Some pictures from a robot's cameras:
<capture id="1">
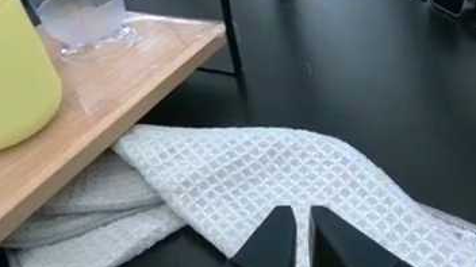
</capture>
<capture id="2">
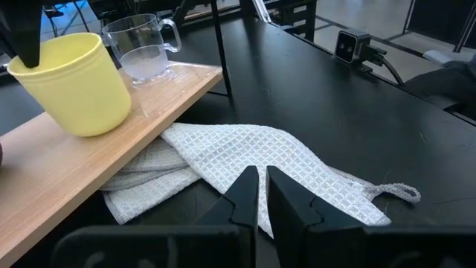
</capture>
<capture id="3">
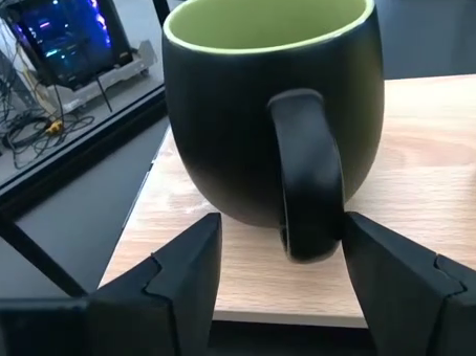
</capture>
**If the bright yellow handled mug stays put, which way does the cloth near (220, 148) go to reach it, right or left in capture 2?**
Left.

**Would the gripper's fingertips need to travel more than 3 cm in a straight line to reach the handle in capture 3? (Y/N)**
N.

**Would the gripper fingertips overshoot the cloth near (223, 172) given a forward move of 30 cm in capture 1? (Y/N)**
Y.

